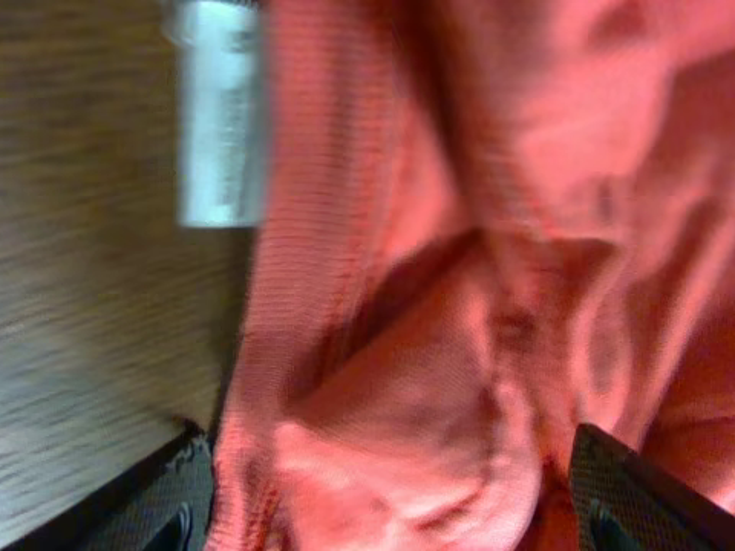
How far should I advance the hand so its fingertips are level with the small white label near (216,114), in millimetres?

5 mm

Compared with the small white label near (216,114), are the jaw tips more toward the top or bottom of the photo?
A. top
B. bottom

B

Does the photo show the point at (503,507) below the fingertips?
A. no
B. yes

B

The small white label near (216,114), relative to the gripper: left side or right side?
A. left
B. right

A

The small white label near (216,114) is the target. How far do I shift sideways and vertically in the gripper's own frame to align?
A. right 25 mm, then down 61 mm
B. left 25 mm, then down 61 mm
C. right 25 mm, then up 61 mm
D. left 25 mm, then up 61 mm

D

